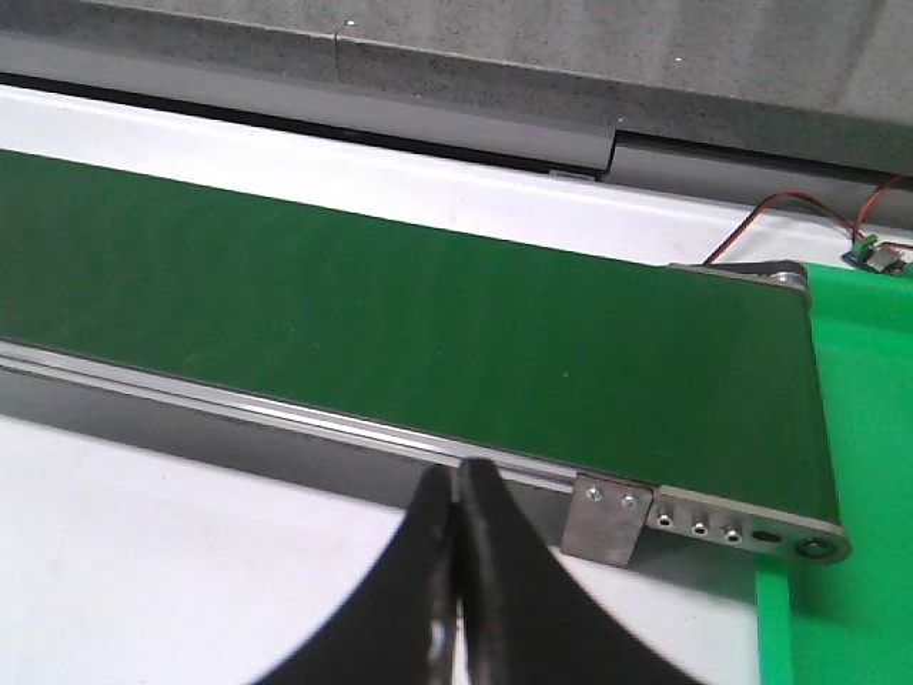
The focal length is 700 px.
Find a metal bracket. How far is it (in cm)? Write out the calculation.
Location: (607, 514)
Endpoints: (569, 510), (642, 527)
Span in the image = sqrt((642 - 569)^2 + (527 - 510)^2) = 75 px
Actual span ≈ 3.3 cm
Depth = focal length * actual span / span in the image = 700 * 3.3 / 75 = 30.8 cm
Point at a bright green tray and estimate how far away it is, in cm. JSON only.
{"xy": [848, 617], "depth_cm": 33.3}
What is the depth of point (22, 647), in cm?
31.4
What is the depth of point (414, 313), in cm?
37.3
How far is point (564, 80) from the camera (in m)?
0.522
